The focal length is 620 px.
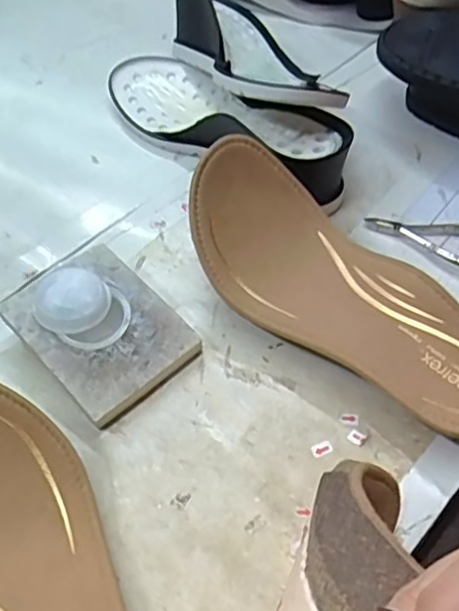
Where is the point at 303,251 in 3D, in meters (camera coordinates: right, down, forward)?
(0.047, -0.034, 0.395)

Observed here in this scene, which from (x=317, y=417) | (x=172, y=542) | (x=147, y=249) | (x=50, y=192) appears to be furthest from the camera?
(x=50, y=192)

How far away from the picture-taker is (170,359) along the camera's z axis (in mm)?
368

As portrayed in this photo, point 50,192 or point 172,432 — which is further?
point 50,192

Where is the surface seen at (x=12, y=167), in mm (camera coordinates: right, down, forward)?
(-178, -113, 519)

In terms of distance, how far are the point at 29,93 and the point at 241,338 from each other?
0.347 m

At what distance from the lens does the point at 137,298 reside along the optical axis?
38.7 centimetres

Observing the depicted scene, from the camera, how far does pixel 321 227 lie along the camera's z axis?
1.316 ft

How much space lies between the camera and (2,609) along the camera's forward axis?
0.283 meters

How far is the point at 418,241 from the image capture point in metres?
0.426

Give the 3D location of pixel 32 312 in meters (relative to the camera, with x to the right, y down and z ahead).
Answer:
(-0.117, 0.004, 0.375)

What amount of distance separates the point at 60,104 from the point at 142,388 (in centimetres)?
32.5

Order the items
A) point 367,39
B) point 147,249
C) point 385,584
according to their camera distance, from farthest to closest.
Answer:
point 367,39 > point 147,249 > point 385,584

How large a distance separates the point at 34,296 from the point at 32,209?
125 mm

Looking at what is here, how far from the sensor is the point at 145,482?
33.4 centimetres

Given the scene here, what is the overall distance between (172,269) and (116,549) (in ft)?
0.625

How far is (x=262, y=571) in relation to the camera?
0.299 m

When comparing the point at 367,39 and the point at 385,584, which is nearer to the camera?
the point at 385,584

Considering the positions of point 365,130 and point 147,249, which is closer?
point 147,249

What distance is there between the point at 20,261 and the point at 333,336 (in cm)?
23.3

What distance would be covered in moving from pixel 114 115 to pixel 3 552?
36.7 cm

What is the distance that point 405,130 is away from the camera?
20.43 inches

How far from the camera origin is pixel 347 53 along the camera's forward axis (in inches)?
23.58
